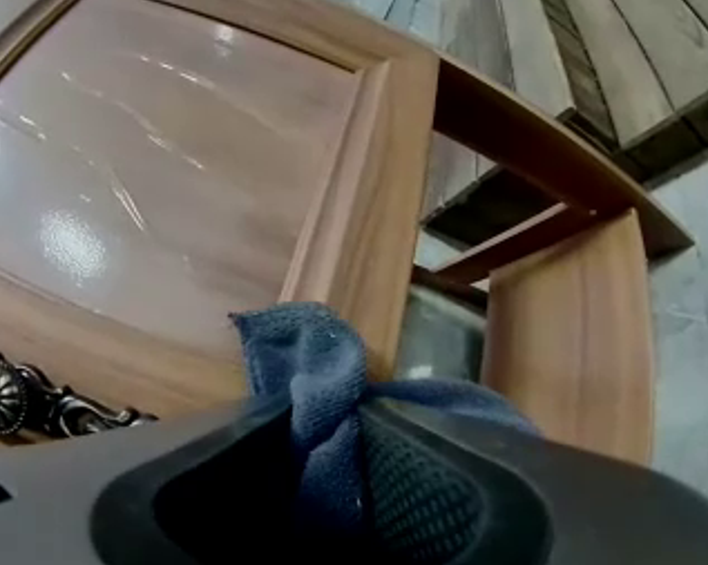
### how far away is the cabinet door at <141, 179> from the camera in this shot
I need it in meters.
0.123

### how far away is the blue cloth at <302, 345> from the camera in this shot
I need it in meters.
0.108

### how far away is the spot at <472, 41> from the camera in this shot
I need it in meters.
0.617

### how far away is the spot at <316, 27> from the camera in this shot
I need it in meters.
0.167

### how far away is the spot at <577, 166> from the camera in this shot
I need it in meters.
0.266

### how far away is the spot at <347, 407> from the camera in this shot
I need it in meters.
0.101

